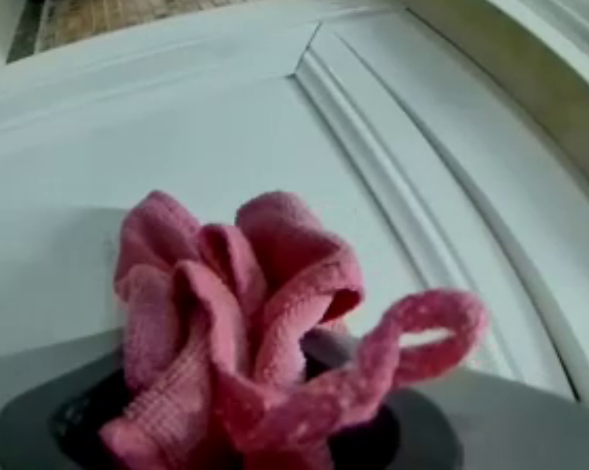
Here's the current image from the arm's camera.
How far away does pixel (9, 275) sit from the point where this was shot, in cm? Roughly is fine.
approximately 11 cm
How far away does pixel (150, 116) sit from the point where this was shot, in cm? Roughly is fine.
approximately 16 cm
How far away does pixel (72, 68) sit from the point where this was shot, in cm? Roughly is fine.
approximately 16 cm
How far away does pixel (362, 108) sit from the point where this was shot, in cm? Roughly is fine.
approximately 18 cm
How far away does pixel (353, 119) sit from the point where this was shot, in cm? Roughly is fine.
approximately 17 cm
